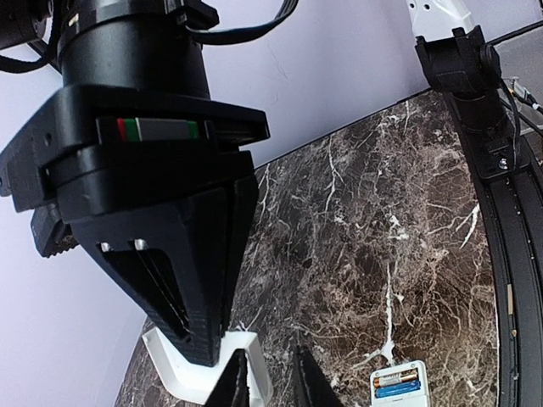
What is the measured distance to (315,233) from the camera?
0.433m

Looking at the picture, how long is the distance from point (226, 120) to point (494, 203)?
307 millimetres

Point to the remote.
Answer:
(398, 397)

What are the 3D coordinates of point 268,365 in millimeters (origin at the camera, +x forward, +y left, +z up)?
(338, -5, -208)

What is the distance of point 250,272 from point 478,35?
468 mm

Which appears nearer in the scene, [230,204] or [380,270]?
[230,204]

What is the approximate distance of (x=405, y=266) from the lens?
0.966 feet

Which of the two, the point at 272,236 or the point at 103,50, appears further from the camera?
the point at 272,236

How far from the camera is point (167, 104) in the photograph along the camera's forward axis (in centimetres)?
6.8

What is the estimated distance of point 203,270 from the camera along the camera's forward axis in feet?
0.275

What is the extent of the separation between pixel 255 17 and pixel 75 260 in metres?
0.675

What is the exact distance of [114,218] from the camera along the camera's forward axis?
8.4cm

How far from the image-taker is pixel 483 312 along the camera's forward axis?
202 millimetres

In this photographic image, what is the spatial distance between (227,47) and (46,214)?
1.820ft

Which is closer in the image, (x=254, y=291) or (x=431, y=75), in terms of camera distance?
(x=431, y=75)

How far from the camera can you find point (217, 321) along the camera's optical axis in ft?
0.329

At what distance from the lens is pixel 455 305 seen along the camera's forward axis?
22.7cm

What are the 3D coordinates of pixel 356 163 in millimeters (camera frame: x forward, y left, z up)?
(462, -152, 68)
